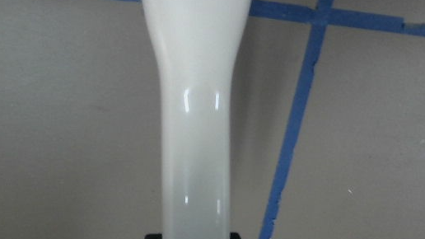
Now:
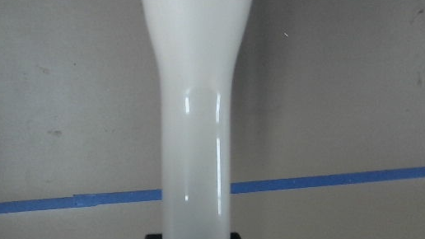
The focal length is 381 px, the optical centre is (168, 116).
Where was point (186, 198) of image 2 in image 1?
moved
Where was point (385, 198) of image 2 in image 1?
out of view
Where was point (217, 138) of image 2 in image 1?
moved
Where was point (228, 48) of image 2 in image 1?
moved
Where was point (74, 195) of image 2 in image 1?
out of view
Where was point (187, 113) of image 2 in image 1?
moved
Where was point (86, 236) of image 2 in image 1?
out of view
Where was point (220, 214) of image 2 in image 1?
moved
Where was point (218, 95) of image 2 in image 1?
moved
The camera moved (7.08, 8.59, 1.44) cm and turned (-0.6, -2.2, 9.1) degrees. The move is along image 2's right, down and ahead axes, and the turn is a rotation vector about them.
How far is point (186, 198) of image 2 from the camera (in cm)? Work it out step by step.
In image 1: it moved, so can't triangulate
Depth ≈ 12.8 cm
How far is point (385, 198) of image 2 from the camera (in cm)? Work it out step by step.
In image 1: out of view, so can't triangulate
Depth ≈ 31.6 cm
